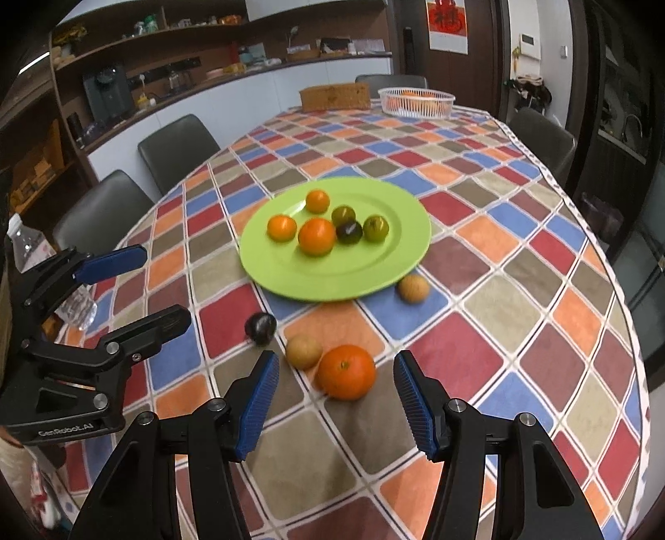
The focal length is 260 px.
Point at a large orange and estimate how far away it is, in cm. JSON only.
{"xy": [346, 372], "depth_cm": 16.3}
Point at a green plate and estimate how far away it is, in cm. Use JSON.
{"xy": [291, 274], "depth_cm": 24.9}
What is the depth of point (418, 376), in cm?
9.5
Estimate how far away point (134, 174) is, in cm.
73.6
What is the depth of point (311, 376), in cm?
19.4
